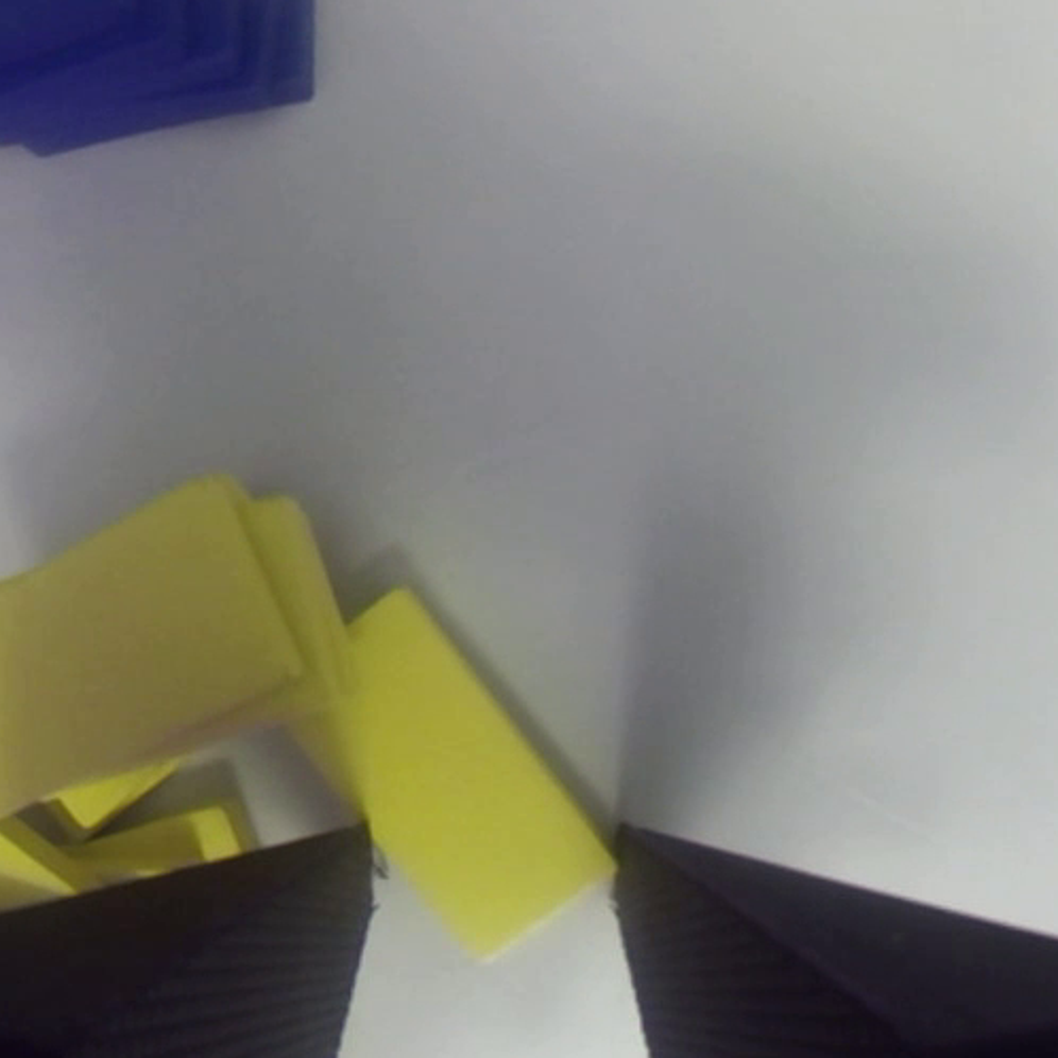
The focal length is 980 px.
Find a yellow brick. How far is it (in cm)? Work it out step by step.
Location: (462, 774)
Opposite edges: (344, 654), (552, 917)
Apparent span = sqrt((552 - 344)^2 + (917 - 654)^2) = 335 px
Real span ≈ 4.0 cm
Depth = focal length * real span / apparent span = 980 * 4.0 / 335 = 11.7 cm
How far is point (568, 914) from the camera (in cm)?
11.6
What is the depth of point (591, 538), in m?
0.114
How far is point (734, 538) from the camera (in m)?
0.113
